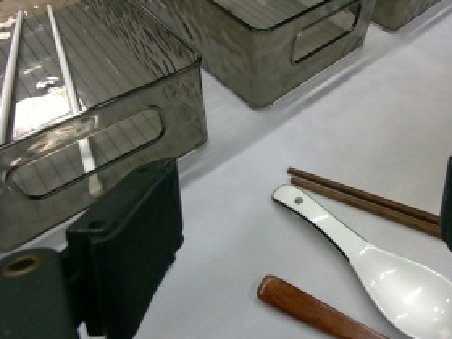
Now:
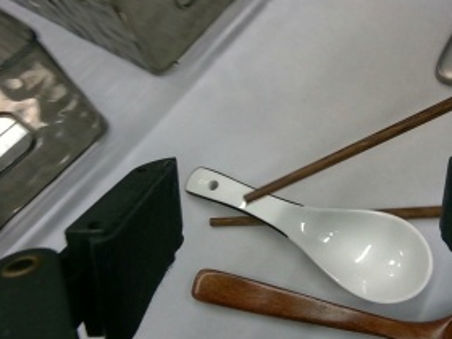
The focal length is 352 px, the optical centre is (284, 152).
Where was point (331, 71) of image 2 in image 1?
[398, 143]
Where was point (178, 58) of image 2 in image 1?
[273, 101]
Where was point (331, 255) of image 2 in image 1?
[383, 289]
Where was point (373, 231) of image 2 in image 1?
[422, 280]
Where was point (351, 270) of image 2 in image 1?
[399, 306]
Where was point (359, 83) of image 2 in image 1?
[420, 157]
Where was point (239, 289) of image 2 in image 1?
[298, 299]
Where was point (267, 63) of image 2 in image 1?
[345, 123]
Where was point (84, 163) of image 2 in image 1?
[182, 163]
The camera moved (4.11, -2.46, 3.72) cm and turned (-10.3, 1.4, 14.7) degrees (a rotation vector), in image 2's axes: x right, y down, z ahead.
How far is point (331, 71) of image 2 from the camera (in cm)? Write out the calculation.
Same point in image 1: (398, 143)
Lens distortion: small
Without the rotation = (398, 143) rotated by (10.3, -1.4, -14.7) degrees = (377, 51)
Disparity in x = 377 - 331 = 46 px
Pixels from centre = 377 - 284 = 93 px
Depth = (focal length × move right - pixels from centre × move ahead) / disparity = (352 × 4.11 - 93 × 3.72) / 46 = (1446.72 - 345.96) / 46 = 1100.76 / 46 = 23.9 cm
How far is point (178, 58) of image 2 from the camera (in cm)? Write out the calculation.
Same point in image 1: (273, 101)
Lens distortion: small
Without the rotation = (273, 101) rotated by (10.3, -1.4, -14.7) degrees = (242, 40)
Disparity in x = 242 - 178 = 64 px
Pixels from centre = 242 - 284 = -42 px
Depth = (focal length × move right - pixels from centre × move ahead) / disparity = (352 × 4.11 - (-42) × 3.72) / 64 = (1446.72 - (-156.24)) / 64 = 1602.96 / 64 = 25.0 cm
